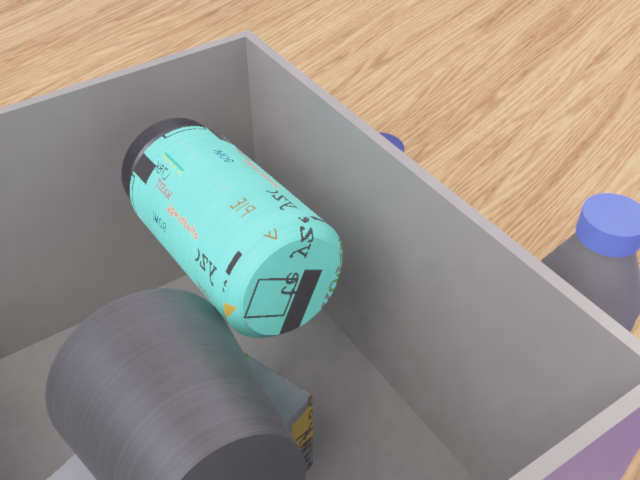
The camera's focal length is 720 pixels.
The distance from the camera to the jar located at (x=232, y=227) comes out to 0.311m.
The distance from the camera to the cup located at (x=166, y=396) comes out to 0.257m.
The distance from the camera to the surface at (x=298, y=329) comes out to 0.478m.
The distance from the camera to the surface at (x=614, y=324) comes out to 0.266m.
The distance from the camera to the surface at (x=3, y=236) comes out to 0.408m.
The distance from the camera to the surface at (x=579, y=59) comes out to 0.736m.
